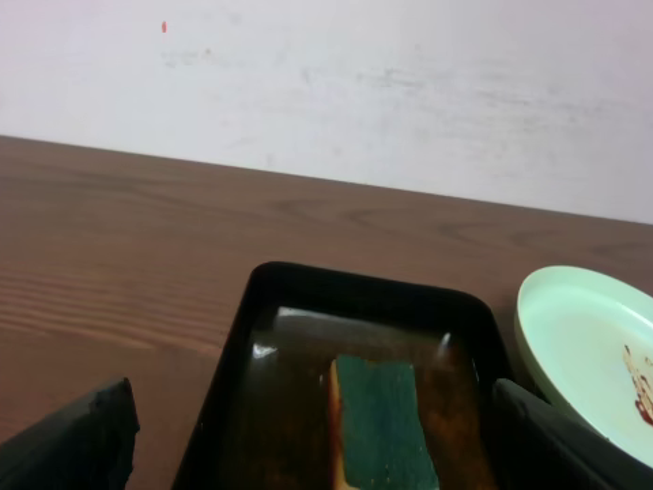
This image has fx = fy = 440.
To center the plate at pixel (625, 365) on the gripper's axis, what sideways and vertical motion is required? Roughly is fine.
The gripper should go 9 inches right and 6 inches down.

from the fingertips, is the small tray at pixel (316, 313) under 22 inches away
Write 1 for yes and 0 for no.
1

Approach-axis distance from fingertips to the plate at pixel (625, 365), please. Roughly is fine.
Approximately 7 inches.

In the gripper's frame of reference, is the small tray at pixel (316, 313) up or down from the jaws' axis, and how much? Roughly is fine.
The gripper should go 5 inches down.

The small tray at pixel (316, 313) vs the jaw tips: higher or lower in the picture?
The small tray at pixel (316, 313) is higher in the picture.

